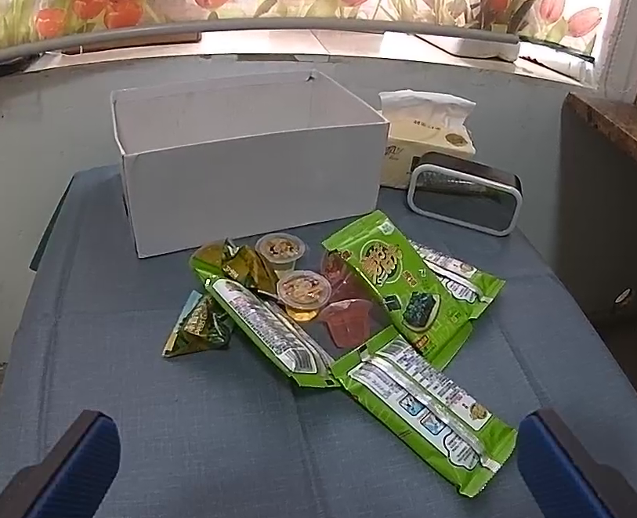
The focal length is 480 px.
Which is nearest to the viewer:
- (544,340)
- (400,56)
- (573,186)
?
(544,340)

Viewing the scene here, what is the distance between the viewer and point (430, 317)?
1.375ft

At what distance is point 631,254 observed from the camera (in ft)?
3.784

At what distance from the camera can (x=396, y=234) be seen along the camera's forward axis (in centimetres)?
45.1

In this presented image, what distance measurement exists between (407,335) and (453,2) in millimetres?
587

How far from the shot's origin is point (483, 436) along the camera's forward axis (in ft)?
1.094

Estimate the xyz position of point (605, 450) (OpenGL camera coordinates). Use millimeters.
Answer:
(248, -164, -339)

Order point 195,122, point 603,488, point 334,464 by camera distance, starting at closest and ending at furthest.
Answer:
point 603,488 < point 334,464 < point 195,122

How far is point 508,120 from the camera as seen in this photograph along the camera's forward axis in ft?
2.701

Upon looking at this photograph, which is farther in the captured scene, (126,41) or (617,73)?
(617,73)

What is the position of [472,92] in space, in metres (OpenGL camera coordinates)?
(0.266, 0.291, -0.777)

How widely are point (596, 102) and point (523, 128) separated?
157mm

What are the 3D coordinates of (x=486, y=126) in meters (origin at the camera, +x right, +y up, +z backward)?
(0.307, 0.244, -0.823)

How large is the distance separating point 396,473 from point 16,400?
1.017ft

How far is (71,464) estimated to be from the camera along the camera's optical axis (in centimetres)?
8.3

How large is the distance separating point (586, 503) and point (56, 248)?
1.780 ft

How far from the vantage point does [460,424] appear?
0.337 m

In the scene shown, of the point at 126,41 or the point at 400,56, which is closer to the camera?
the point at 126,41

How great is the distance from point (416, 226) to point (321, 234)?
11.8cm

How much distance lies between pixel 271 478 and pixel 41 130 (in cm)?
65.0

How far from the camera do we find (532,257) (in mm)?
546

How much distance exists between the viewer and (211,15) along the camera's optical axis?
61.1cm

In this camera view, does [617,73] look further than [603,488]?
Yes
